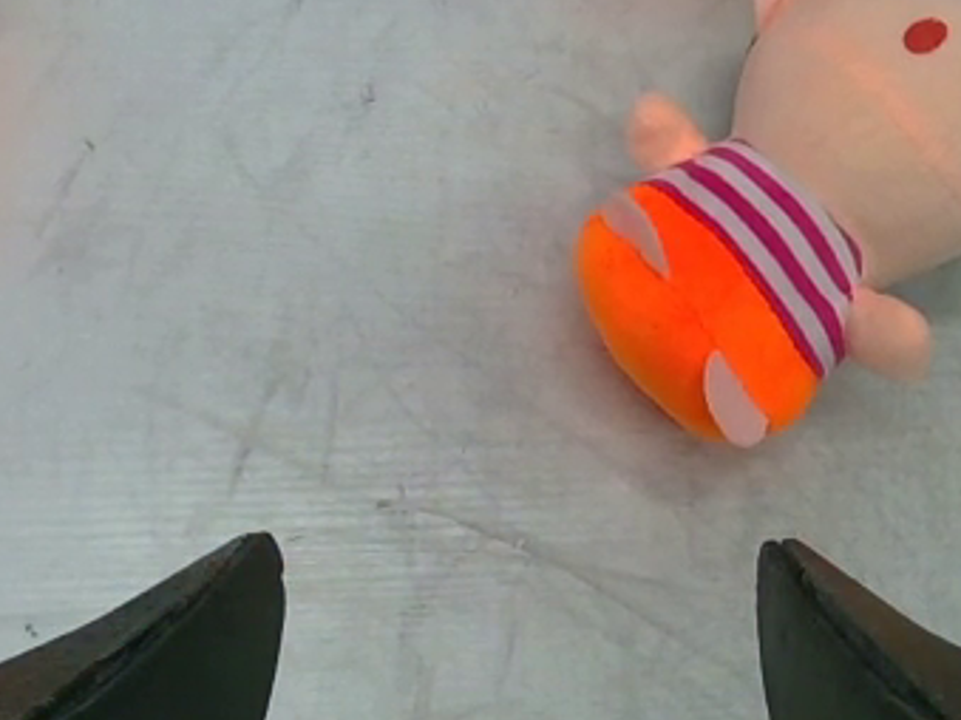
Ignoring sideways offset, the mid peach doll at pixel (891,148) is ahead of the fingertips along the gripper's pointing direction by 19 cm.
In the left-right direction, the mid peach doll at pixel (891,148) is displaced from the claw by 10 cm to the right.
